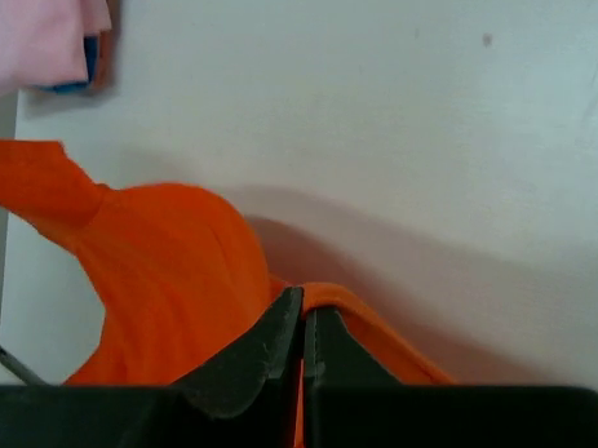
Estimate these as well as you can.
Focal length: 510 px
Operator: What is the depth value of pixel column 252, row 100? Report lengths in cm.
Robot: 48.8 centimeters
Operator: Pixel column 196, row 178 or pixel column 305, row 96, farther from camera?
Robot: pixel column 196, row 178
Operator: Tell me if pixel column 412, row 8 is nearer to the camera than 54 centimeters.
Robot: yes
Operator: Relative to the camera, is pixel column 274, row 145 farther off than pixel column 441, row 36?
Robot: yes
